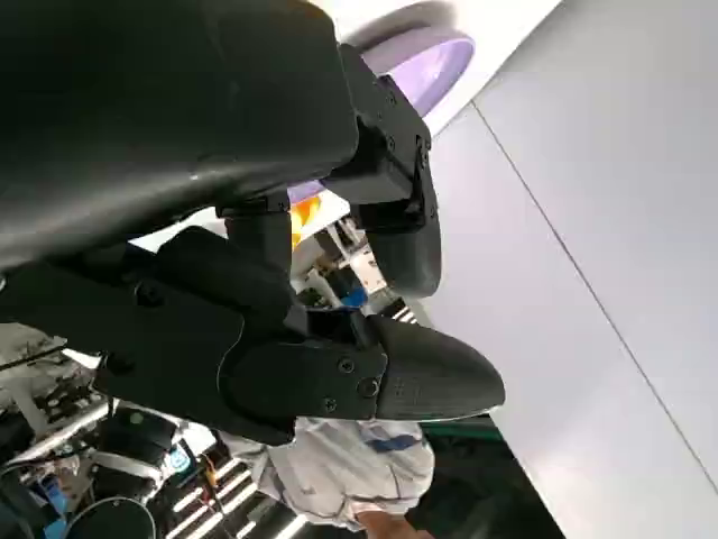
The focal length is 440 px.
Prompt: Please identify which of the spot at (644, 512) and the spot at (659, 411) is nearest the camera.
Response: the spot at (659, 411)

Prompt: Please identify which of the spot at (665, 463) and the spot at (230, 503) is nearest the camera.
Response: the spot at (665, 463)

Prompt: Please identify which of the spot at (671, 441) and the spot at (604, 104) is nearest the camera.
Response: the spot at (604, 104)

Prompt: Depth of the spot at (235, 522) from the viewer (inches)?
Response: 107 in

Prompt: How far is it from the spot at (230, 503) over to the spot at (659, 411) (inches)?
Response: 107 in

